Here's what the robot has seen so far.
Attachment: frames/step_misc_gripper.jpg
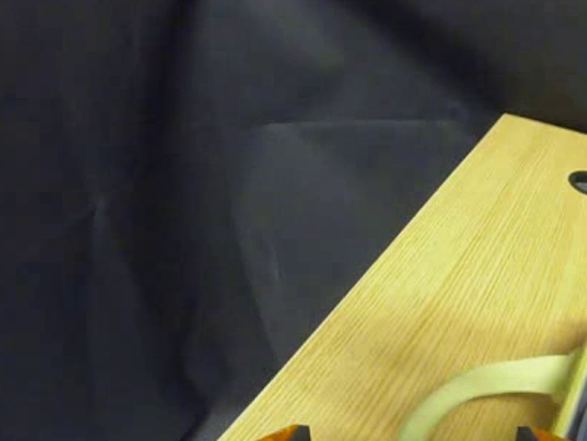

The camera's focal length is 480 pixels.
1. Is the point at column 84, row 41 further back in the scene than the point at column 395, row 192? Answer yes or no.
No.
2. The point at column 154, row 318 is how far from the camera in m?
0.742
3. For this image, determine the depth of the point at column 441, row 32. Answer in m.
0.565
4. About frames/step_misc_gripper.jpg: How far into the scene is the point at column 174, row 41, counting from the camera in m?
0.591
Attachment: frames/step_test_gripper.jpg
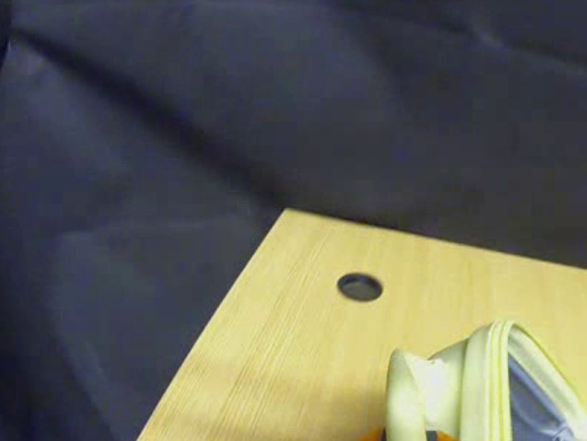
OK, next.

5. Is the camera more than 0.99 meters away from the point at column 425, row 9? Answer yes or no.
No.
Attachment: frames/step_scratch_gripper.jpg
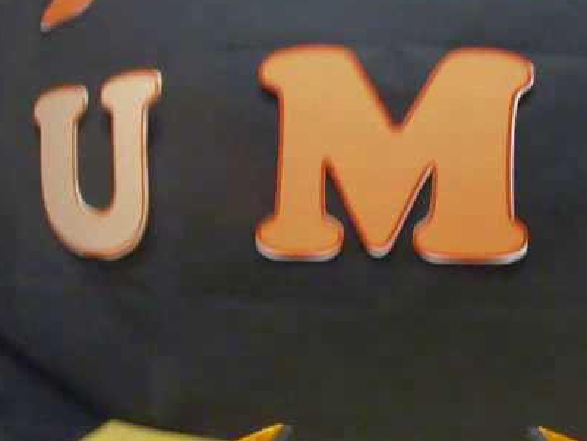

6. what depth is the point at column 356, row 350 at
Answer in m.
0.690
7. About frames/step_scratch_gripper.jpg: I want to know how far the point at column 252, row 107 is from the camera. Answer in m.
0.660
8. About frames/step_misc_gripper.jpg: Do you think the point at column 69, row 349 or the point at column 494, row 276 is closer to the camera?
point at column 494, row 276
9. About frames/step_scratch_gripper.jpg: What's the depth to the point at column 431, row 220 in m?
0.622
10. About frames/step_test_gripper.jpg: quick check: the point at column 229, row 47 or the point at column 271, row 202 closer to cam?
point at column 229, row 47
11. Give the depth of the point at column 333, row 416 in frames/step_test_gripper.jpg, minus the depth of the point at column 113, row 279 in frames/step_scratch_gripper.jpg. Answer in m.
-0.375
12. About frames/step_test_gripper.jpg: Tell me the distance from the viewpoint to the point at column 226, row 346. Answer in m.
0.483
